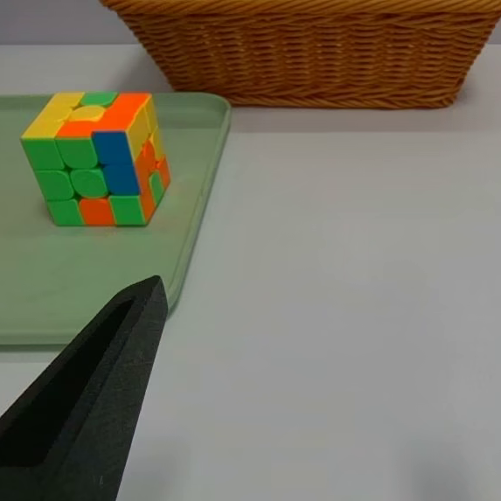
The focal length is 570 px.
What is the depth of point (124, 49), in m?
0.557
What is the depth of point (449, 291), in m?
0.288
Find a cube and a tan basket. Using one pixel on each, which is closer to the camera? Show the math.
Cube: at (92, 142), depth ≈ 28.9 cm
Tan basket: at (278, 53), depth ≈ 41.0 cm
Depths: 28.9 < 41.0
Closer to the camera: cube
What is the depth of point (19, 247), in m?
0.313
